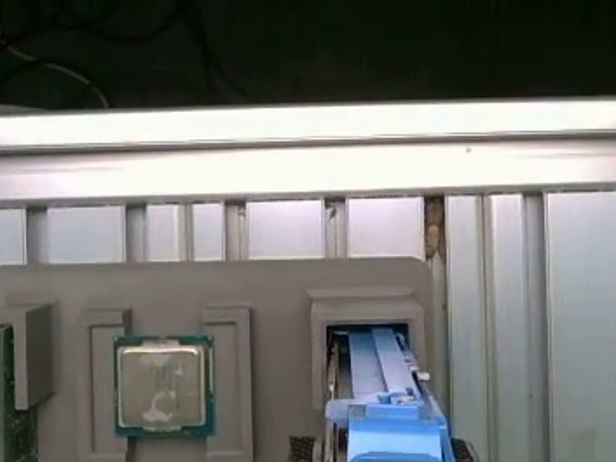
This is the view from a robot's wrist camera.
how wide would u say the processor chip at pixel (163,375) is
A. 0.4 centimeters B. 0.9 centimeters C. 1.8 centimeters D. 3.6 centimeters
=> D
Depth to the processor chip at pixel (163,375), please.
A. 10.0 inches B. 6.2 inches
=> A
